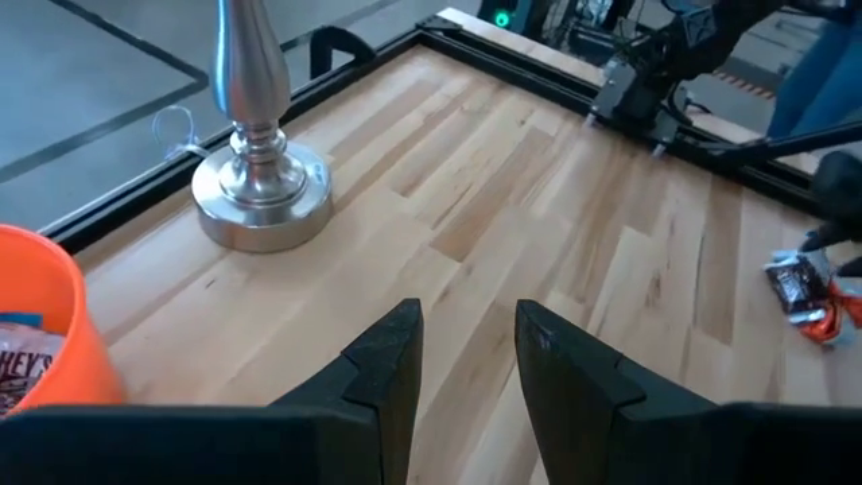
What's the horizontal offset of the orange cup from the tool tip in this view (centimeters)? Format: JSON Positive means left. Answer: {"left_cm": 25.1}
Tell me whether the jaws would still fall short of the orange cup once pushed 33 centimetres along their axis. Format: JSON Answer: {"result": false}
